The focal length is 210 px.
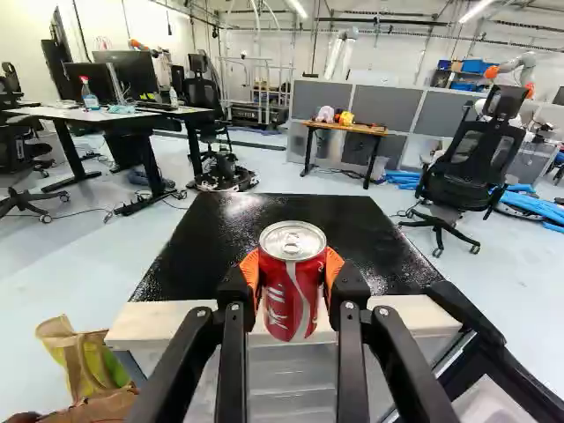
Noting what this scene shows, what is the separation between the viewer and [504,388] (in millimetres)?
236

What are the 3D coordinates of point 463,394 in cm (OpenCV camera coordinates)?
(23.5, 23.5, 27.6)

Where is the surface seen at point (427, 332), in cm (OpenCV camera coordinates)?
(17.9, 14.4, 27.1)

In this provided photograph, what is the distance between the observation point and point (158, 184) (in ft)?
6.466

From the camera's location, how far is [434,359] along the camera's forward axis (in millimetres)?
319

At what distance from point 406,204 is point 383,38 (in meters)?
6.522

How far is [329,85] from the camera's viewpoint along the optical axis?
2.724 m

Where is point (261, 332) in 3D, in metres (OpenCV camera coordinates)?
(-0.034, 0.129, 0.244)

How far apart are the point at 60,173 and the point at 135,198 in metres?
1.638

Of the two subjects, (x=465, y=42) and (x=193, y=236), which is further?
(x=465, y=42)

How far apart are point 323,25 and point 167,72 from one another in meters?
5.116

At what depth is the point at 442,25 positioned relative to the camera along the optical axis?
5.653 m

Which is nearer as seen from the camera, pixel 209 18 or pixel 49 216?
pixel 49 216

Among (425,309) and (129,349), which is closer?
(129,349)

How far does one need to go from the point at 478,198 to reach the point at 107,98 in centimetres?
300.1

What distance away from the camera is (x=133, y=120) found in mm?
1469

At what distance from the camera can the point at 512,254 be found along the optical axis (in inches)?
70.10

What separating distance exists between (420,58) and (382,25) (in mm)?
1489

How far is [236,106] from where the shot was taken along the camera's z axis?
5.244 metres

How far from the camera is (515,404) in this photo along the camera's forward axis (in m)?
0.225

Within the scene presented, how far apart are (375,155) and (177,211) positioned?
2413mm

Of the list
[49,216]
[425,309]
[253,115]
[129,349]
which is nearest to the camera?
[129,349]

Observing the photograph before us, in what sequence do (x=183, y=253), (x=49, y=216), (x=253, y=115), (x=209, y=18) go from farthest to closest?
(x=209, y=18) > (x=253, y=115) > (x=49, y=216) > (x=183, y=253)
